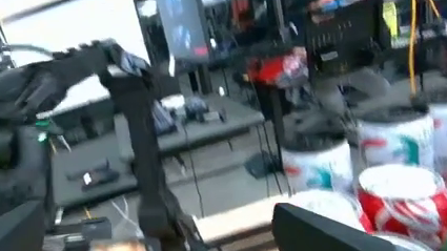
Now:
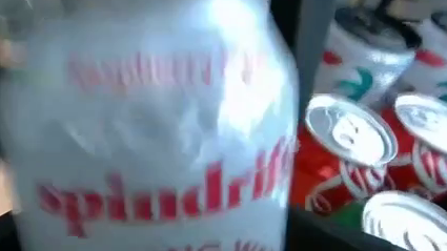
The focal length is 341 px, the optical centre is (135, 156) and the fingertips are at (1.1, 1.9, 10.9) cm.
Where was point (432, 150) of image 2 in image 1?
[398, 201]
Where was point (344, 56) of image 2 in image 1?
[299, 166]
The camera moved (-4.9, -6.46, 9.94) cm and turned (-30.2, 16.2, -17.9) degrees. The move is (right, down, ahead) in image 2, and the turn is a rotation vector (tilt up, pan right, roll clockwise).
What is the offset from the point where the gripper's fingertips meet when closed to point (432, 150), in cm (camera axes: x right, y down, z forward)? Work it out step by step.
In image 1: (398, 201)
Lens distortion: small
Without the rotation = (398, 201) rotated by (30.2, -16.2, 17.9) degrees = (276, 80)
Parallax in x = 276 - 432 = -156 px
Pixels from centre = 276 - 135 = 141 px
Depth = (focal length * move right - pixels from centre * move ahead) / parallax = (341 * (-4.9) - 141 * 9.94) / (-156) = (-1670.9 - 1401.54) / (-156) = -3072.44 / (-156) = 19.7 cm
Right of the camera ≈ 17.4 cm
Down from the camera ≈ -0.3 cm
Offset = (right, down, depth) - fingertips = (17.4, -0.3, 19.7) - (1.1, 1.9, 10.9) = (16.3, -2.2, 8.8) cm
Between the fingers? no
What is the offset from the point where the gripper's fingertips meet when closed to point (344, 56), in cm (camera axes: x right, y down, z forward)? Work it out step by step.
In image 1: (299, 166)
Lens distortion: small
Without the rotation = (299, 166) rotated by (30.2, -16.2, 17.9) degrees = (219, 20)
Parallax in x = 219 - 344 = -125 px
Pixels from centre = 219 - 135 = 84 px
Depth = (focal length * move right - pixels from centre * move ahead) / parallax = (341 * (-4.9) - 84 * 9.94) / (-125) = (-1670.9 - 834.96) / (-125) = -2505.86 / (-125) = 20.0 cm
Right of the camera = (x - centre x) * depth / focal length = (344 - 135) * 20.0 / 341 = 12.3 cm
Down from the camera = (y - centre y) * depth / focal length = (56 - 156) * 20.0 / 341 = -5.9 cm
Offset = (right, down, depth) - fingertips = (12.3, -5.9, 20.0) - (1.1, 1.9, 10.9) = (11.2, -7.8, 9.1) cm
Between the fingers? no
